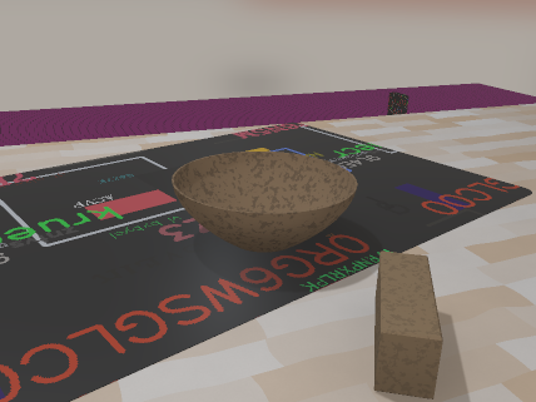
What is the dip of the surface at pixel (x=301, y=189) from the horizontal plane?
About 47 deg.
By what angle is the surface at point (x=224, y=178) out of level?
About 53 deg.
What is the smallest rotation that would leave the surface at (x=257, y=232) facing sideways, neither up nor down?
About 35 deg.
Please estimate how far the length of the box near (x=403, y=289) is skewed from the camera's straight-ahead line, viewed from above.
About 10 deg.
